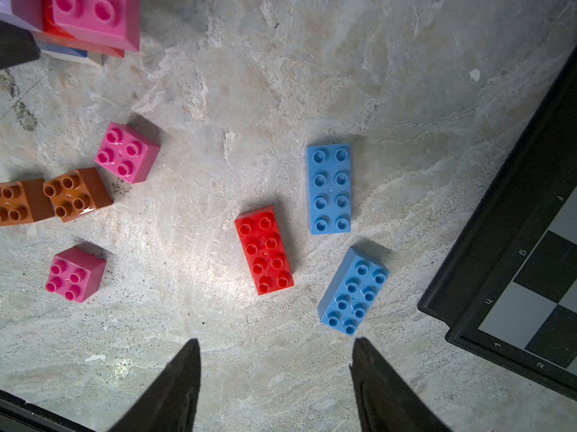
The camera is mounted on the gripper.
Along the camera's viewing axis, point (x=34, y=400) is 238 mm out.
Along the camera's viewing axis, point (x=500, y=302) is 188 mm out.
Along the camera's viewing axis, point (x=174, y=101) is 180 mm out.
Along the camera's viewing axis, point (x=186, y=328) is 227 mm out.
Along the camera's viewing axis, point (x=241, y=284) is 219 mm out.
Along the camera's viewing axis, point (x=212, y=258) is 212 mm out.
